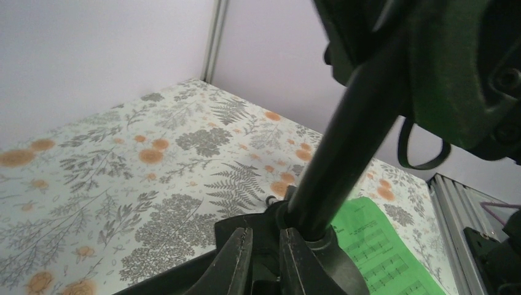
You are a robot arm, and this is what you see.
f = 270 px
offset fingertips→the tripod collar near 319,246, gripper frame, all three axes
right by 0.022 m, down by 0.012 m and forward by 0.011 m
